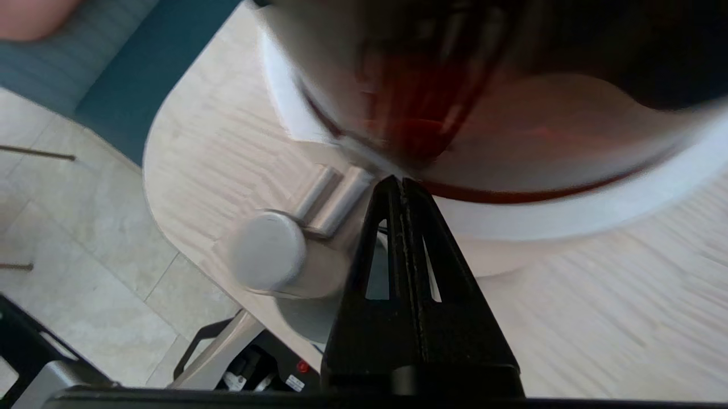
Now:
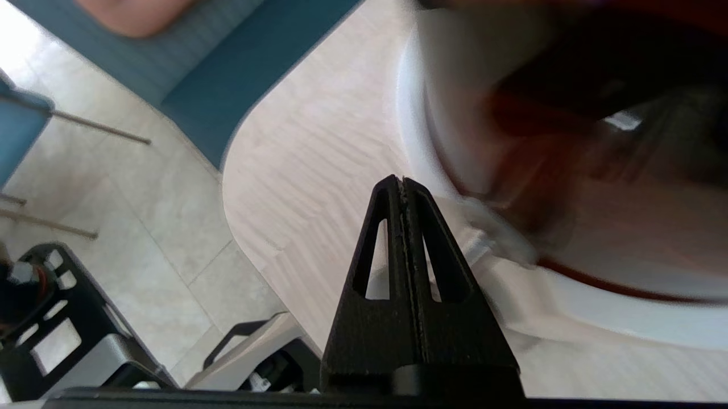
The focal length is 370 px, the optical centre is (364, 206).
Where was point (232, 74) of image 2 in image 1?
[148, 70]
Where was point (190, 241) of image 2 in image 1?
[139, 254]
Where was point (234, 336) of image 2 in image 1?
[201, 340]
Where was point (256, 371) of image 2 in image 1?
[229, 371]
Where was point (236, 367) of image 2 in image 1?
[208, 371]
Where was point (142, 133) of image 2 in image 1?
[63, 149]
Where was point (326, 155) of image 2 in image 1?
[249, 137]
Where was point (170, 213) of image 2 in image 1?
[112, 229]
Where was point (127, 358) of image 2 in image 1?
[74, 381]
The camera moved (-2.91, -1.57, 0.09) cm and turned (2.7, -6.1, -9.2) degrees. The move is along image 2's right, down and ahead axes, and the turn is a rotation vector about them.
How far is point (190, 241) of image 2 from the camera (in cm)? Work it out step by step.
Match in image 1: (139, 254)
Lens distortion: small
Without the rotation = (139, 254) rotated by (-2.7, 6.1, 9.2) degrees = (183, 237)
Shift in x = 183 - 190 = -7 px, too small to triangulate
Estimated depth ≈ 144.7 cm
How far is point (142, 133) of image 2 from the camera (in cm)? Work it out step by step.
Match in image 1: (63, 149)
Lens distortion: small
Without the rotation = (63, 149) rotated by (-2.7, 6.1, 9.2) degrees = (136, 130)
Shift in x = 136 - 142 = -6 px, too small to triangulate
Estimated depth ≈ 174.2 cm
